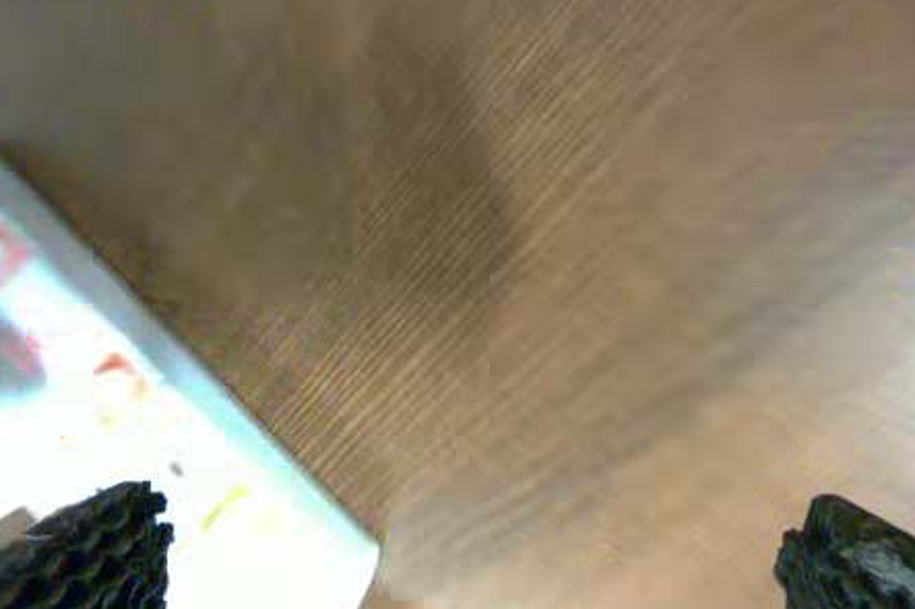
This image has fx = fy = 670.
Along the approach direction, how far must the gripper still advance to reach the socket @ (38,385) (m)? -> Around 0.085 m.
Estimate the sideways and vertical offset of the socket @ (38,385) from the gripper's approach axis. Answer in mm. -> Left: 126 mm / down: 35 mm.
